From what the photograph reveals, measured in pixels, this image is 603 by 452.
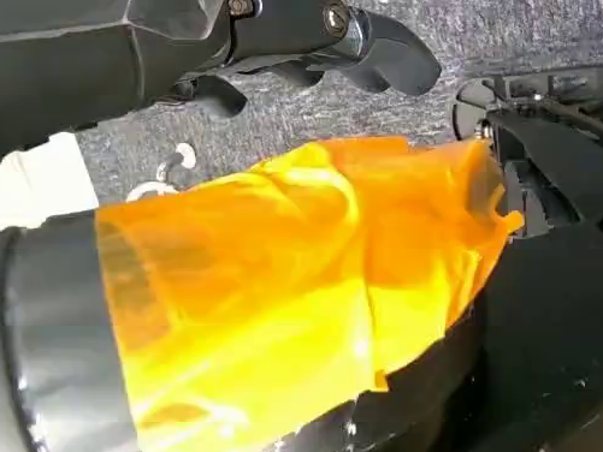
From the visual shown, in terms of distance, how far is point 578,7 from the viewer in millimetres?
488

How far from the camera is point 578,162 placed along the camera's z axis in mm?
301

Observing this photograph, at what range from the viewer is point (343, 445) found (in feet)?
0.31

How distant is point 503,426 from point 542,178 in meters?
0.22

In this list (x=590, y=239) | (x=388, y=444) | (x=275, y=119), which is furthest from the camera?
(x=275, y=119)

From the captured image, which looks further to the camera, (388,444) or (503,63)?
(503,63)

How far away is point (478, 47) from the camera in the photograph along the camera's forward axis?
559 mm

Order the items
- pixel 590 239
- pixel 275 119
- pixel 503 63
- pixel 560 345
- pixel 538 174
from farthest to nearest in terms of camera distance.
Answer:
pixel 275 119 → pixel 503 63 → pixel 538 174 → pixel 590 239 → pixel 560 345

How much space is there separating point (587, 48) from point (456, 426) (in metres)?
0.50

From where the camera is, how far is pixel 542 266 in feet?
0.61

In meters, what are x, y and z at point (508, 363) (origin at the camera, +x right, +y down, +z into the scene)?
(0.055, 0.036, 0.139)

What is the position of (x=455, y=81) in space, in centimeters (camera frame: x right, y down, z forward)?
(17.5, -16.5, 59.0)

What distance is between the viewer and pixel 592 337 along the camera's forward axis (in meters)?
0.14

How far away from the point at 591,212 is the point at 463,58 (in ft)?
1.27

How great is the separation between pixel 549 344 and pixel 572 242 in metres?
0.07

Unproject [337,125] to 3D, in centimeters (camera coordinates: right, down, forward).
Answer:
(5.0, -13.8, 71.7)

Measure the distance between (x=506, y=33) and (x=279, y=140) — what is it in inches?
14.22

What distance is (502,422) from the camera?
0.397 feet

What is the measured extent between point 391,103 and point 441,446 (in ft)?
1.90

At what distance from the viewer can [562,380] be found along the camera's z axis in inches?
5.14

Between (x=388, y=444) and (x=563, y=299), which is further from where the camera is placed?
(x=563, y=299)

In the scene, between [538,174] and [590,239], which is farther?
[538,174]

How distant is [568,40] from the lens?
50.5 cm
